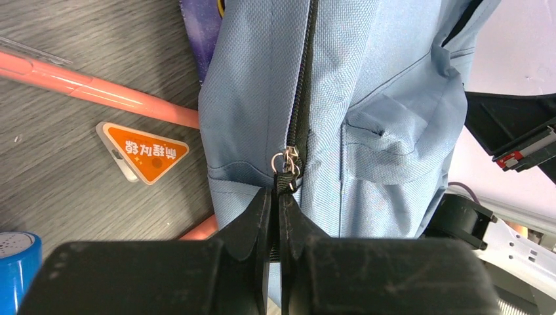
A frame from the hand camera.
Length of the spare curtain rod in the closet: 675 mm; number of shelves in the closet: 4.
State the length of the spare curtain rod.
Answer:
675 mm
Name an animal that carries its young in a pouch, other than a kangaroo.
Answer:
A koala carries its young in a pouch.
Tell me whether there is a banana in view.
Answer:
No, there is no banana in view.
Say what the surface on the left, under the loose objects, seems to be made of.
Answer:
Wood, or a wood-look material
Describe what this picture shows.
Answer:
A black gripper is at the zipper pull of a light blue fabric item, with an orange triangular object, orange rods and a blue cylindrical object lying on a wood-look surface nearby.
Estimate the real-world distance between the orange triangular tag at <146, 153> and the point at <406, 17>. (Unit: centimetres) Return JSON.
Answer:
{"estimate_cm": 20.5}
